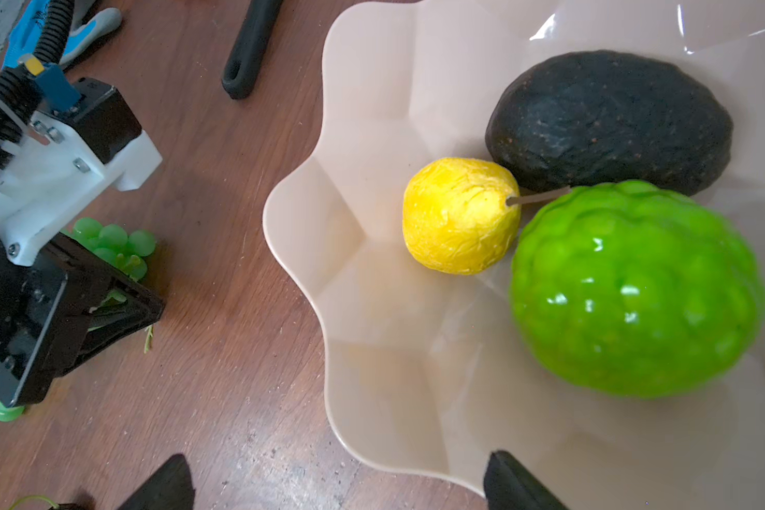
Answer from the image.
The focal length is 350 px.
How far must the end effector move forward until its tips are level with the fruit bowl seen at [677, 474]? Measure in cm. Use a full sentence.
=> For the fingertips to be even with the fruit bowl, the arm must advance 1.7 cm.
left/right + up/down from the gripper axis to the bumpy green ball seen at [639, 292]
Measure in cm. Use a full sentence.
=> Move the gripper 9.2 cm to the right and 3.5 cm up.
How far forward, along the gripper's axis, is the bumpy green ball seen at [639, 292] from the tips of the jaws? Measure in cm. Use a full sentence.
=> The gripper's remaining advance to be level with the bumpy green ball seen at [639, 292] is 2.9 cm.
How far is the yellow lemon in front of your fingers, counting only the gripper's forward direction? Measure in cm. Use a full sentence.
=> Along the gripper's pointing direction, the yellow lemon lies ahead of the fingertips by 7.7 cm.
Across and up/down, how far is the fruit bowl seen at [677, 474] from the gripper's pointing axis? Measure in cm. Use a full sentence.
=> Move the gripper 12.1 cm to the right and 2.6 cm down.
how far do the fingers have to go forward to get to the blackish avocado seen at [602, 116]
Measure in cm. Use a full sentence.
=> Depth-wise, along the approach, the blackish avocado seen at [602, 116] lies in front of the fingers by 8.2 cm.
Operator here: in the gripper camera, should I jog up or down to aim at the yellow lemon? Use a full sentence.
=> In this camera frame, the fingers aim at the yellow lemon once they move up.
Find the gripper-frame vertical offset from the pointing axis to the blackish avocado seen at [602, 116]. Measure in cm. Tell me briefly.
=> Shift 7.8 cm up.
